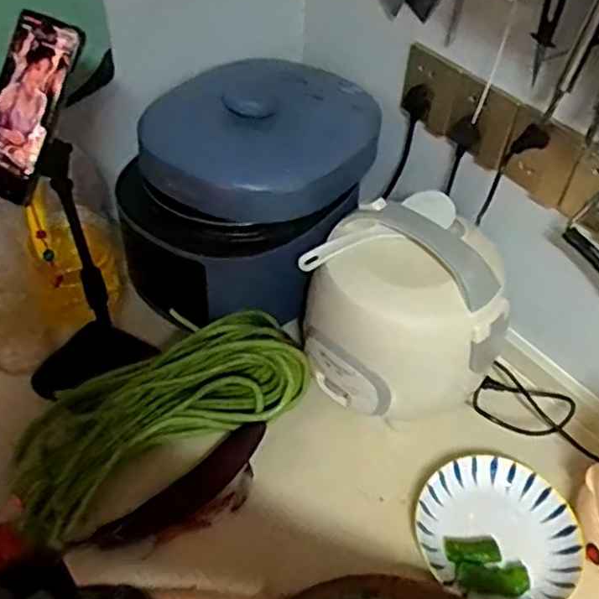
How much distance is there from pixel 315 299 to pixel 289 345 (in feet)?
0.272

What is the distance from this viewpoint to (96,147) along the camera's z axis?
877 mm

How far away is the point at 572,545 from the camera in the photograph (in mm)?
683

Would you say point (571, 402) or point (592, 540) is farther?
point (571, 402)

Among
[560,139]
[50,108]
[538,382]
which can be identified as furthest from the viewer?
[538,382]

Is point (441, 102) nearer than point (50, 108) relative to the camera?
No

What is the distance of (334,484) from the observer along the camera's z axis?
74.9 cm

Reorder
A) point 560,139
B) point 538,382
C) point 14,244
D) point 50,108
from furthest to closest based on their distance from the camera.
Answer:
point 538,382 > point 14,244 > point 560,139 > point 50,108

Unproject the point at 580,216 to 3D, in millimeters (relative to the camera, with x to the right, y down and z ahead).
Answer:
(306, -90, 691)

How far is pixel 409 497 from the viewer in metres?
0.737

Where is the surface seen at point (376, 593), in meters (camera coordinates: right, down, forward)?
(0.074, 0.280, 0.625)

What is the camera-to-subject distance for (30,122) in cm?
56.6

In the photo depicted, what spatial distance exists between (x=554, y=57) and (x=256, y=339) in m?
0.440

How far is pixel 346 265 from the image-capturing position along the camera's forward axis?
71.7cm

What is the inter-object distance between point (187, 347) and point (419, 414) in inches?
11.20

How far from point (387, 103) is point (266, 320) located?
0.340m

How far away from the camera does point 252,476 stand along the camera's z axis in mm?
745

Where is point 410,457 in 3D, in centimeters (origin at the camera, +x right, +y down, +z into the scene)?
(13.0, 18.4, 75.6)

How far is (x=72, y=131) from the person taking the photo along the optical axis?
2.720 feet

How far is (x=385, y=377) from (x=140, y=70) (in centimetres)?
51.3

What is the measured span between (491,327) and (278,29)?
782 millimetres

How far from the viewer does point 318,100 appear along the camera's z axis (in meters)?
0.772

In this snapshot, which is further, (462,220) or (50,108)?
(462,220)
